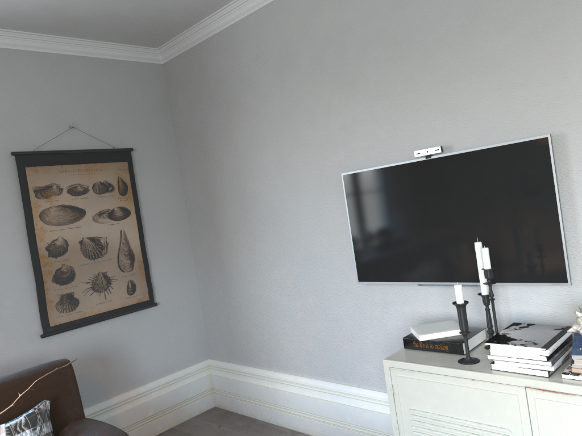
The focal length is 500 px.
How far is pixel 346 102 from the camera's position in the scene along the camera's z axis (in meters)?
2.70

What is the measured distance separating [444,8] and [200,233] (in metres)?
2.31

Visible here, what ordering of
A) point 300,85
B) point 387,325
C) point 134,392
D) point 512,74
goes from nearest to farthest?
point 512,74 → point 387,325 → point 300,85 → point 134,392

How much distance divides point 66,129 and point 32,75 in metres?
0.38

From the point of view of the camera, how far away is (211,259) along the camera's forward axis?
3.73 m

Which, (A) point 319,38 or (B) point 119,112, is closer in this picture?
(A) point 319,38

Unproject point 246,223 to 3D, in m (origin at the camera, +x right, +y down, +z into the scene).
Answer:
(-0.30, 0.06, 3.39)

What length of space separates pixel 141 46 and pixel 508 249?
9.35 feet

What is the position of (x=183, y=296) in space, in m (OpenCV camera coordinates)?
(-0.81, 0.61, 3.80)

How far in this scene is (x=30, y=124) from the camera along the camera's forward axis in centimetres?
314

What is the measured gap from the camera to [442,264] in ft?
7.80

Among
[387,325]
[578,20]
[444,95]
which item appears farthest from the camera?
[387,325]

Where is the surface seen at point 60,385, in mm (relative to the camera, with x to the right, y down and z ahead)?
(-1162, 863, 2541)

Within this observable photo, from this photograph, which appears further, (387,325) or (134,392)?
(134,392)

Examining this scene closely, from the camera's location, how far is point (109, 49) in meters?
3.51

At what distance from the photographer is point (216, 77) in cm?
343

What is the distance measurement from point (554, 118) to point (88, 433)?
2.44 metres

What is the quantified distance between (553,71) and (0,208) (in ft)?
9.74

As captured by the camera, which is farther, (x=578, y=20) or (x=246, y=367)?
(x=246, y=367)

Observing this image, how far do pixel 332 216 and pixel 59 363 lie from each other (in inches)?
64.7

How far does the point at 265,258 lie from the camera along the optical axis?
331 centimetres

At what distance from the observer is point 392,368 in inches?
81.2

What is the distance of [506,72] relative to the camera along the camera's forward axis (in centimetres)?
211
